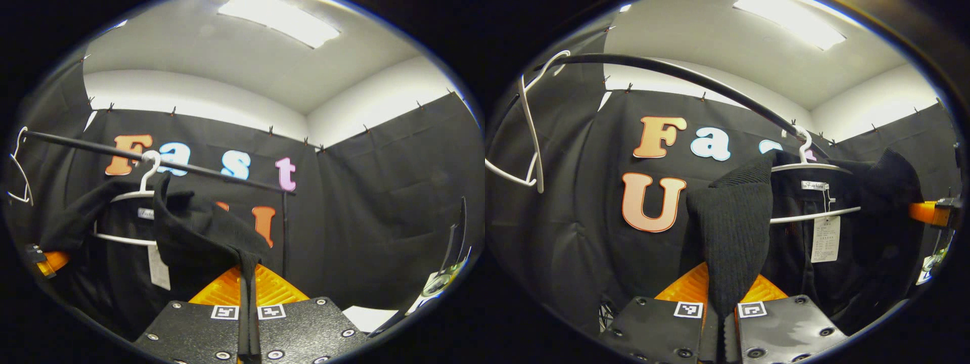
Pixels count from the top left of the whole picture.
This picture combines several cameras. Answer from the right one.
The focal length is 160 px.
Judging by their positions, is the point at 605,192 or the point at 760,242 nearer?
the point at 760,242

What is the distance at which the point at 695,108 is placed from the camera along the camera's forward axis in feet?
3.244

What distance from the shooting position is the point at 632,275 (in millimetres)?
605

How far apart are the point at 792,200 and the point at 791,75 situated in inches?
97.38

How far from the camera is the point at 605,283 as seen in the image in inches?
20.52

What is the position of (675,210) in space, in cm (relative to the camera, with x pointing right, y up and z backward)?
(-25.5, -15.6, -74.9)

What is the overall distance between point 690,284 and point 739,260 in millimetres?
42

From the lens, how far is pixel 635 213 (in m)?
0.686

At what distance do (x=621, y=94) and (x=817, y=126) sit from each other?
266.7 centimetres

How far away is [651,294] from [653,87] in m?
1.606

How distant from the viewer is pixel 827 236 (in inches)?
8.31

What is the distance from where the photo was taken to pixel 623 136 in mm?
761

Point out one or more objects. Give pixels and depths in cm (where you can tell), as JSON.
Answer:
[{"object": "empty white hanger", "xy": [534, 135]}, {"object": "paper tag", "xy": [824, 239], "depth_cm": 21.2}, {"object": "black rail", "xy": [681, 75], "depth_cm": 15.9}, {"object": "black knit cardigan", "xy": [737, 237], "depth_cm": 12.5}]

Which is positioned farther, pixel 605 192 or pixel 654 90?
pixel 654 90

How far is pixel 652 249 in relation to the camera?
674 mm

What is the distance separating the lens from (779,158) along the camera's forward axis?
10.11 inches

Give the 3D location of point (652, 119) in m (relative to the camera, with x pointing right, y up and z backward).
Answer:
(-0.460, 0.438, -0.847)

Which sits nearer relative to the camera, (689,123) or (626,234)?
(626,234)
